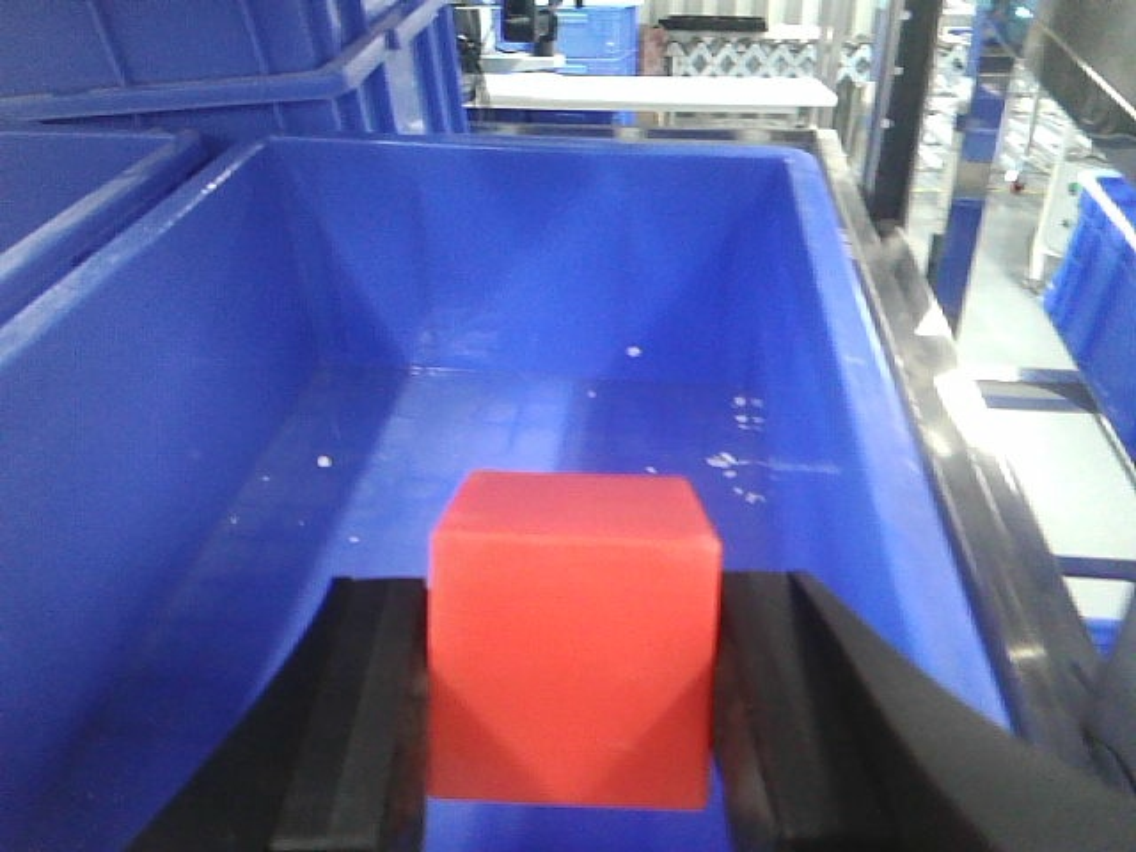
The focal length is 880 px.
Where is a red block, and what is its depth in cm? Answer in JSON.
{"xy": [574, 581], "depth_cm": 10.3}
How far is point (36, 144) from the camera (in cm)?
56.0
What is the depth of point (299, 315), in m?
0.587
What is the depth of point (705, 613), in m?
0.104
